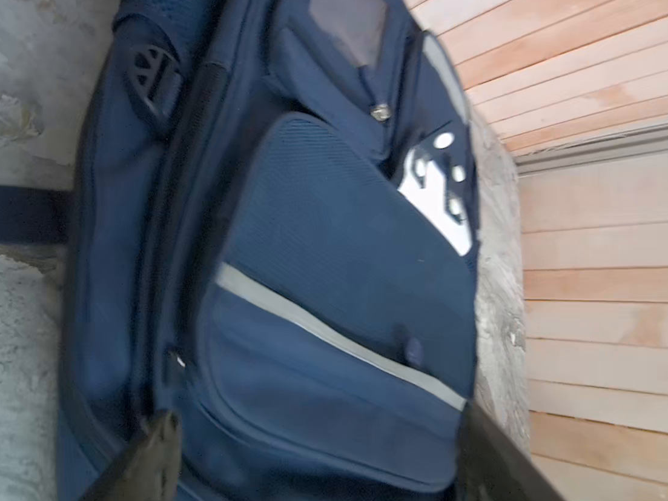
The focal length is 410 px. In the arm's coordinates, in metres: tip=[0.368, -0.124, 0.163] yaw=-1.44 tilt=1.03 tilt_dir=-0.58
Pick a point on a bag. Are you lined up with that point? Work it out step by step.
Bag: at (273, 281)
Spot straight below the gripper: (131, 379)
Gap right in the picture ≈ 0.052 m
Gap up in the picture ≈ 0.036 m
Picture right, in the arm's axes = (cos(yaw), sin(yaw)) = (cos(-1.44), sin(-1.44)) = (0.130, -0.991)
Picture up, in the arm's axes = (-sin(yaw), cos(yaw)) = (0.991, 0.130)
Move = gap right * picture right + gap up * picture up = 0.052 * (0.130, -0.991) + 0.036 * (0.991, 0.130) = (0.042, -0.047) m
Goal = tip + move = (0.368, -0.124) + (0.042, -0.047) = (0.410, -0.171) m
Distance to move = sqrt(0.042^2 + (-0.047)^2) = 0.063 m
Lined up (within 0.02 m)? 0.063 >= 0.02, so no
